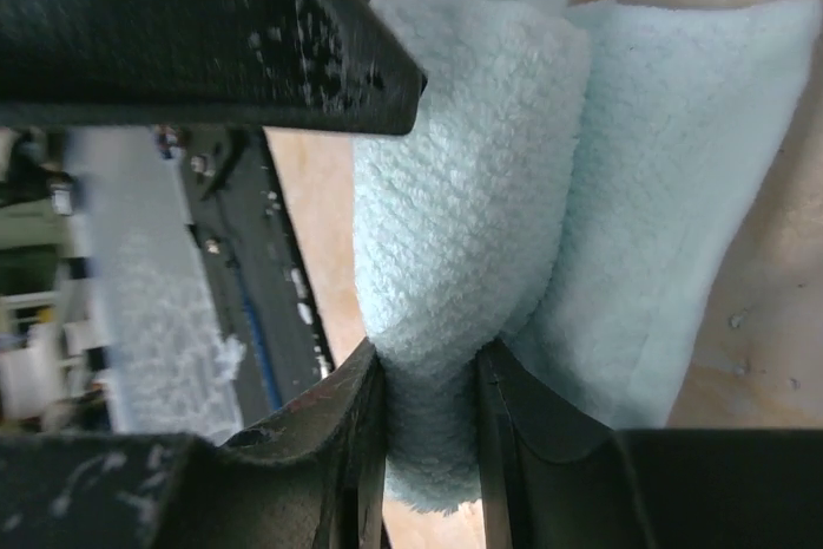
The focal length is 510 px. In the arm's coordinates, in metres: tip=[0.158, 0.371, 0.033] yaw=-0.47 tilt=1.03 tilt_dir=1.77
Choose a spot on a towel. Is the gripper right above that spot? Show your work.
Towel: at (630, 99)
Going straight down, the gripper lands at: (487, 327)
Error right in the image ≈ 0.052 m
Error up in the image ≈ 0.062 m
Image right, in the arm's axes = (cos(yaw), sin(yaw)) = (cos(-0.47), sin(-0.47)) = (0.892, -0.453)
Image up, in the arm's axes = (-sin(yaw), cos(yaw)) = (0.453, 0.892)
Move = error right · image right + error up · image up = 0.052 · (0.892, -0.453) + 0.062 · (0.453, 0.892) = (0.074, 0.032) m
New position = tip + move = (0.158, 0.371) + (0.074, 0.032) = (0.232, 0.403) m
Length of the move = √(0.074² + 0.032²) = 0.081 m
Lined up (within 0.02 m)? 0.081 ≥ 0.02, so no
